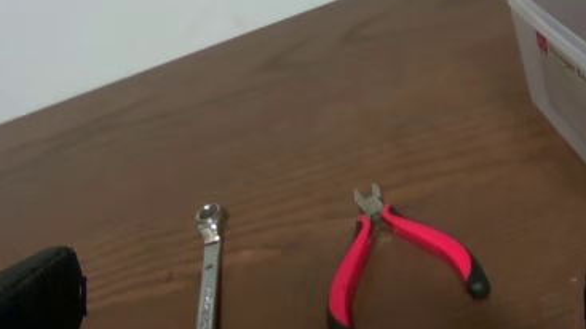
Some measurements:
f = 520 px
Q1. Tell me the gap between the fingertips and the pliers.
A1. 212 millimetres.

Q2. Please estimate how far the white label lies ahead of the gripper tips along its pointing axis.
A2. 170 millimetres.

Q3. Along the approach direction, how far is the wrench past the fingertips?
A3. 223 millimetres.

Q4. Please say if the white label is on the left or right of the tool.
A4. Right.

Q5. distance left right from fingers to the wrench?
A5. Left: 89 millimetres.

